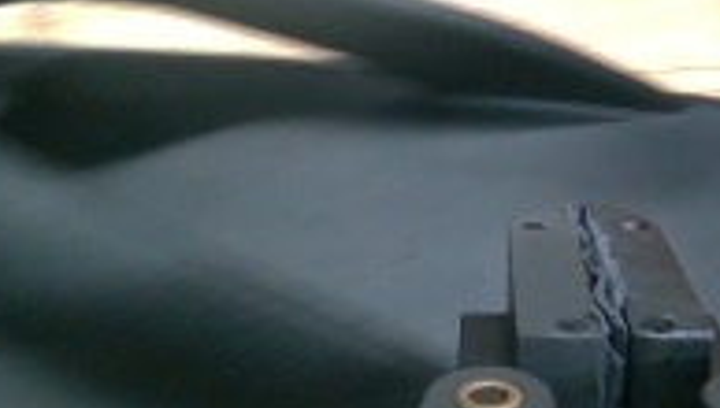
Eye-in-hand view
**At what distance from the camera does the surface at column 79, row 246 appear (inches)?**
5.3 in.

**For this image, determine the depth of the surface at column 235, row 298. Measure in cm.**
13.2 cm.

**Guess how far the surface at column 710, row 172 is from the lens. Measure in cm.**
18.3 cm.

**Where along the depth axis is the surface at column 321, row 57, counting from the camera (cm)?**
19.1 cm.

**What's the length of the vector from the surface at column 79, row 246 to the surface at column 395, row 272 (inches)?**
2.5 in.

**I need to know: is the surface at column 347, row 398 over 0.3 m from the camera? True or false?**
False.

